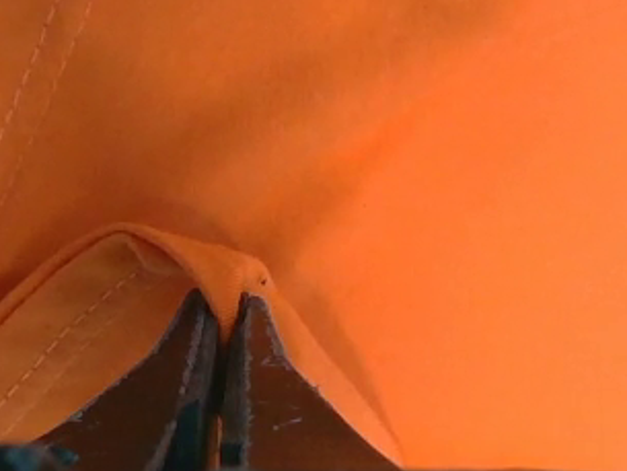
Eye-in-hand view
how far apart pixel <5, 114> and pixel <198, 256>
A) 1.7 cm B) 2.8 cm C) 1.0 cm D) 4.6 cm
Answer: D)
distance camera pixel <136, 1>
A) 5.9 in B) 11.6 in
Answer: A)
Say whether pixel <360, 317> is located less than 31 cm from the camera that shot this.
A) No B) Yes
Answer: B)
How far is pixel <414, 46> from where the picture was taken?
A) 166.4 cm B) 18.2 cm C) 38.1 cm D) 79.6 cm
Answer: B)
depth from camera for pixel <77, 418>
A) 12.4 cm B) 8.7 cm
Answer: B)
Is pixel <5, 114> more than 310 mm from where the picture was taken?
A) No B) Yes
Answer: A)
